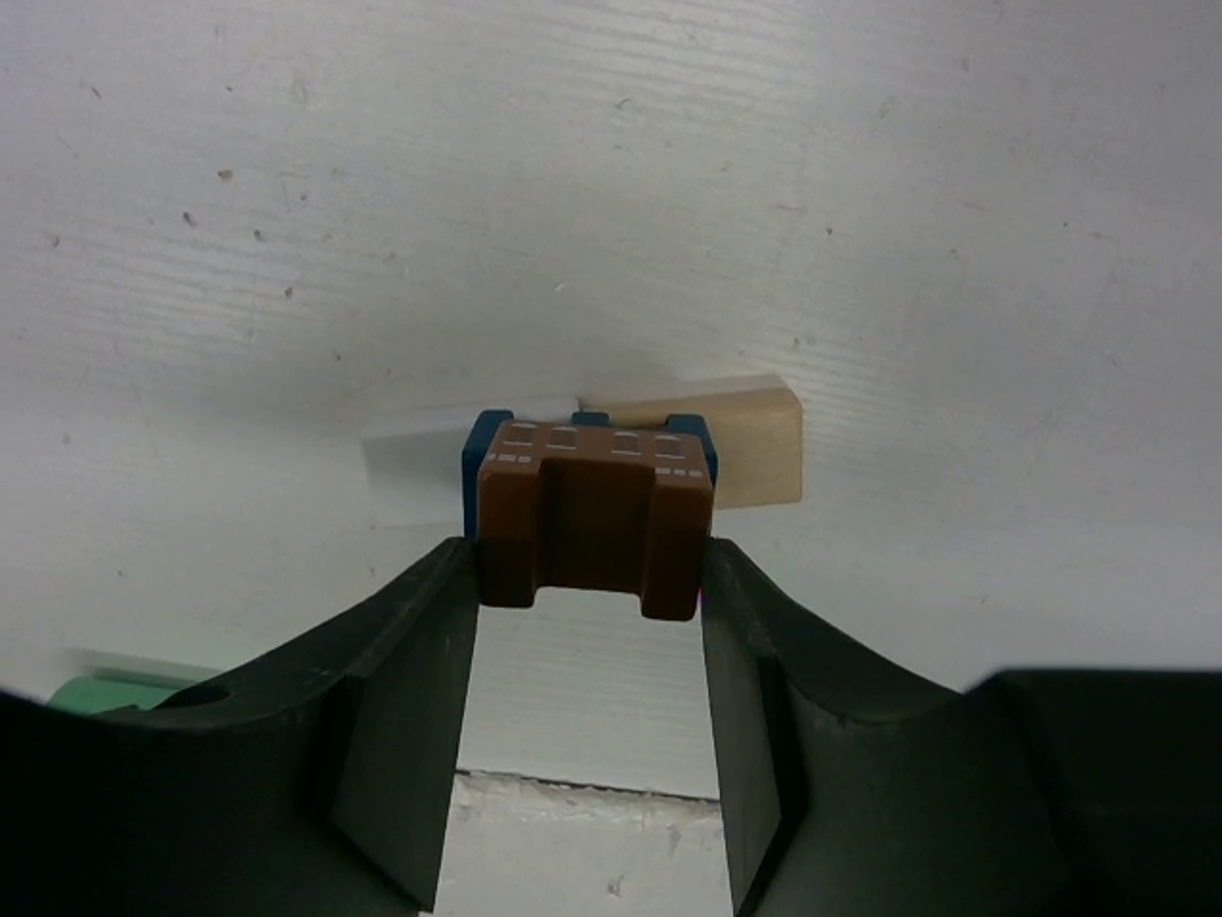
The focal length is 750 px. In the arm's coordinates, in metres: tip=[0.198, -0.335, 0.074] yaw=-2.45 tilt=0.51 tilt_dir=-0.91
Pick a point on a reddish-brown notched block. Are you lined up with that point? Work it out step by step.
Reddish-brown notched block: at (592, 507)
Where the gripper would land: (582, 574)
Gap right in the picture: about 0.003 m
Gap up in the picture: about 0.014 m
Picture right, in the arm's axes = (cos(yaw), sin(yaw)) = (cos(-2.45), sin(-2.45)) = (-0.770, -0.638)
Picture up, in the arm's axes = (-sin(yaw), cos(yaw)) = (0.638, -0.770)
Move = gap right * picture right + gap up * picture up = 0.003 * (-0.770, -0.638) + 0.014 * (0.638, -0.770) = (0.007, -0.013) m
New position = tip + move = (0.198, -0.335) + (0.007, -0.013) = (0.205, -0.348) m
Length of the move = sqrt(0.007^2 + (-0.013)^2) = 0.015 m
Lined up (within 0.02 m)? 0.015 < 0.02, so yes
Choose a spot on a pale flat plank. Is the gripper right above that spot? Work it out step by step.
Pale flat plank: at (743, 444)
Where the gripper would land: (582, 574)
Gap right in the picture: about 0.045 m
Gap up in the picture: about 0.008 m
Picture right, in the arm's axes = (cos(yaw), sin(yaw)) = (cos(-2.45), sin(-2.45)) = (-0.770, -0.638)
Picture up, in the arm's axes = (-sin(yaw), cos(yaw)) = (0.638, -0.770)
Move = gap right * picture right + gap up * picture up = 0.045 * (-0.770, -0.638) + 0.008 * (0.638, -0.770) = (-0.030, -0.035) m
New position = tip + move = (0.198, -0.335) + (-0.030, -0.035) = (0.168, -0.370) m
Length of the move = sqrt((-0.030)^2 + (-0.035)^2) = 0.046 m
Lined up (within 0.02 m)? 0.046 >= 0.02, so no
